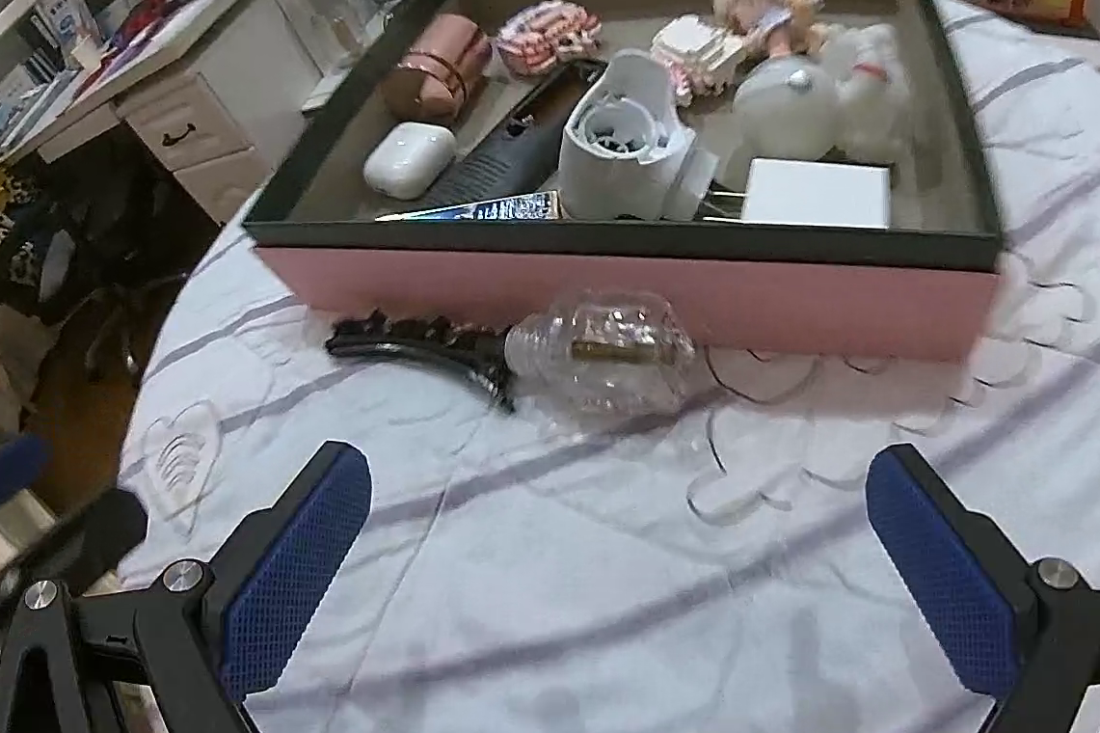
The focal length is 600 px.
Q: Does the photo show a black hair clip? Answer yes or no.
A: yes
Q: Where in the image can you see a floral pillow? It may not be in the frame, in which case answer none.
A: none
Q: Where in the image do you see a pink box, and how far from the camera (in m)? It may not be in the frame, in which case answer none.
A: [627, 278], 0.176 m
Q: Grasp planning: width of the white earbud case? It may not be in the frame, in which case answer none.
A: ~0.043 m
